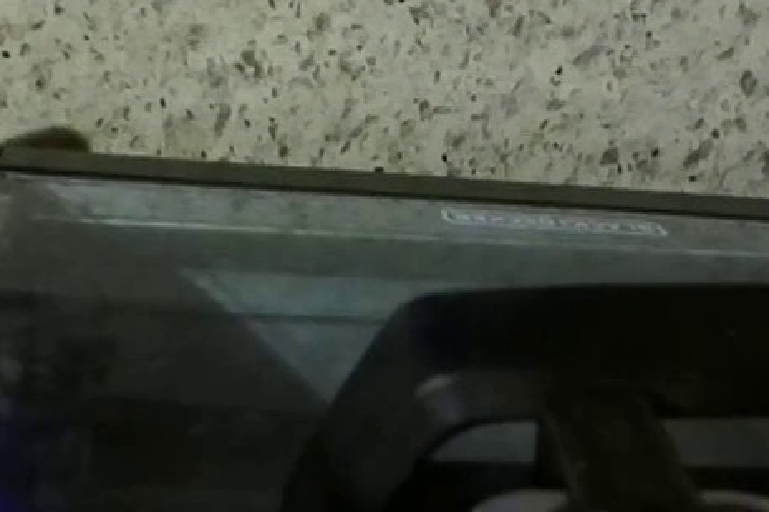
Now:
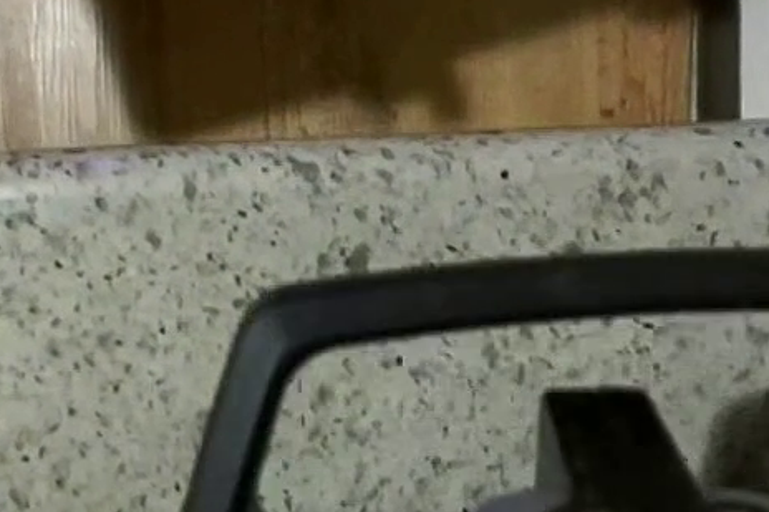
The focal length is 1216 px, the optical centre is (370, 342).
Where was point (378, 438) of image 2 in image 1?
[371, 75]
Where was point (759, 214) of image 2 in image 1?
out of view
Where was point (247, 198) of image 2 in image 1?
out of view
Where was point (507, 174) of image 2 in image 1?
out of view
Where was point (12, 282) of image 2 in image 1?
out of view
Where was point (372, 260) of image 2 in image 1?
out of view
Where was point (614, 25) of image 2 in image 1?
out of view
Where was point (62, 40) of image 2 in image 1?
out of view
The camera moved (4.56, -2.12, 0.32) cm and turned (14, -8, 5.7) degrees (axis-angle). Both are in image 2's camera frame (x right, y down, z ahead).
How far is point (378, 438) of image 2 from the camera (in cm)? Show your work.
Match in image 1: (371, 75)
Lens distortion: small
Without the rotation = (371, 75) rotated by (-14, 8, -5.7) degrees = (529, 368)
Shift in x = 529 − 378 = 151 px
Pixels from centre = 529 − 370 = 159 px
Depth = (focal length × move right − pixels from centre × move ahead) / shift = (1216 × 4.56 − 159 × 0.32) / 151 = (5544.96 − 50.88) / 151 = 5494.08 / 151 = 36.4 cm
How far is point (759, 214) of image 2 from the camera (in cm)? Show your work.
Match in image 1: out of view, so can't triangulate
Depth by eye ≈ 36.5 cm
